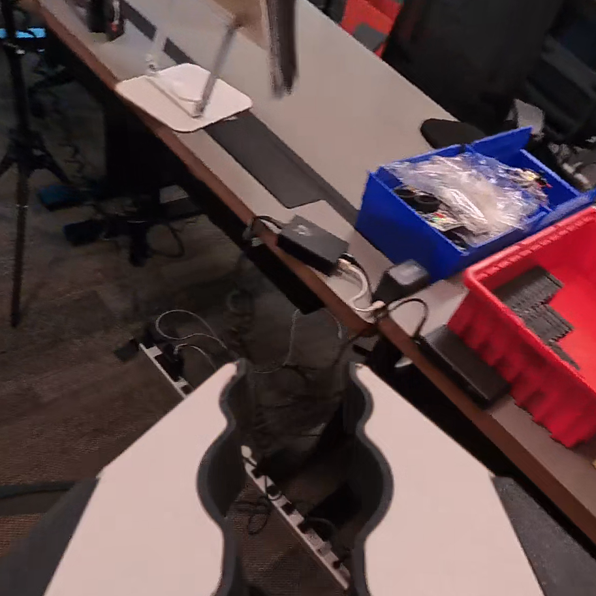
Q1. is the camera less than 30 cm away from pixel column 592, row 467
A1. Nope

